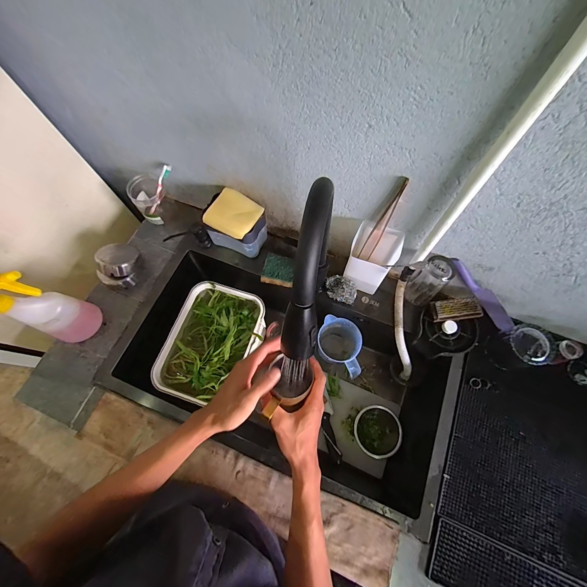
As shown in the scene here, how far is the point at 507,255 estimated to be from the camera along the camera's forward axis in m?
0.508

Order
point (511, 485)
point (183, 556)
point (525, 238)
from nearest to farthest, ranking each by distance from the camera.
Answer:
point (183, 556) → point (525, 238) → point (511, 485)

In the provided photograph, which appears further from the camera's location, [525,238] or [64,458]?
[64,458]

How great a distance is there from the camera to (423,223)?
0.522 metres

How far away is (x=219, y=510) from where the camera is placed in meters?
0.460

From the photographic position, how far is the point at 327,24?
1.033 ft

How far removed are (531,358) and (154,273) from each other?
860mm

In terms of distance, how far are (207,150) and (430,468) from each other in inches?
31.05

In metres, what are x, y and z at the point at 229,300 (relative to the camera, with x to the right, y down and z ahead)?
(-0.166, 0.019, 0.726)

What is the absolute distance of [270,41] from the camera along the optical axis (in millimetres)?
350

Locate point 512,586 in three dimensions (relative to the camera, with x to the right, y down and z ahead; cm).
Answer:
(38.6, 51.6, 49.7)

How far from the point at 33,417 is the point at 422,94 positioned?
78.51 inches

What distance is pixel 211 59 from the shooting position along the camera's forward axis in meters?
0.401

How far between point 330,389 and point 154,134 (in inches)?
29.96

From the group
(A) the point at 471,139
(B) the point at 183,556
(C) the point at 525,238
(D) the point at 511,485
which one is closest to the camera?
(B) the point at 183,556

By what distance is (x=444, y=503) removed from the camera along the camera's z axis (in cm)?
53.7

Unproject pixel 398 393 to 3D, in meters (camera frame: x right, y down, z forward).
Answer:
(0.308, 0.293, 0.828)

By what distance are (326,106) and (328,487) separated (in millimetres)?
652

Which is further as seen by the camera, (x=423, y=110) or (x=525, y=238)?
(x=525, y=238)

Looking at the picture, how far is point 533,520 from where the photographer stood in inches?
20.59

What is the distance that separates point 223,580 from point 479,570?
481 millimetres

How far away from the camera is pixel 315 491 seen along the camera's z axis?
430mm

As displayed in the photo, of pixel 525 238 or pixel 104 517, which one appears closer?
pixel 104 517
